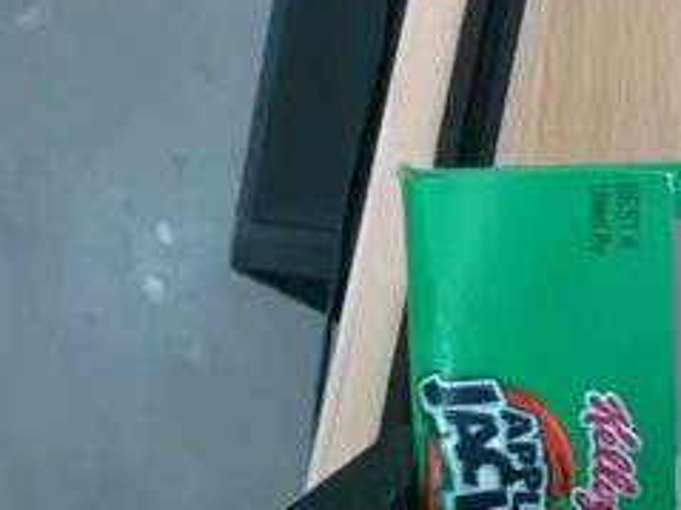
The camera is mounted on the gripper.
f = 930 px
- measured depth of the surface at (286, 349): 45.1 inches
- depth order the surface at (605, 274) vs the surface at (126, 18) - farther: The surface at (126, 18)
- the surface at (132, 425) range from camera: 46.6 inches
